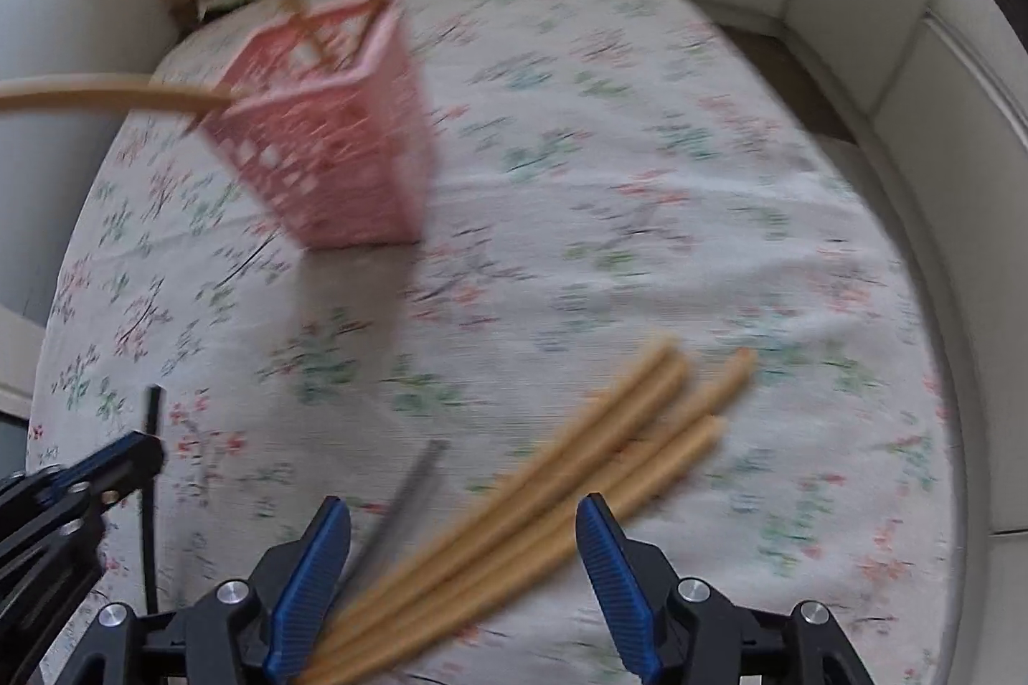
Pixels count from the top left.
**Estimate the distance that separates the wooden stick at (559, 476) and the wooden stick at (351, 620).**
About 3.9 in

